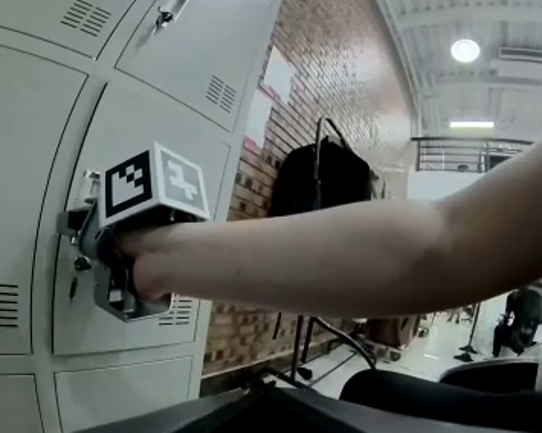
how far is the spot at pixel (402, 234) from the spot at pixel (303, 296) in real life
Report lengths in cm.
7.7 centimeters.
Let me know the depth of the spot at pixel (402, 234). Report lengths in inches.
5.3 inches.
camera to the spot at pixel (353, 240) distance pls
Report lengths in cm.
14.2 centimeters.
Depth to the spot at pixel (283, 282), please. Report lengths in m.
0.147 meters.
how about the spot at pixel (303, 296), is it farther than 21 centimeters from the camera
No.
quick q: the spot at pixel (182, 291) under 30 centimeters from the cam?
Yes.
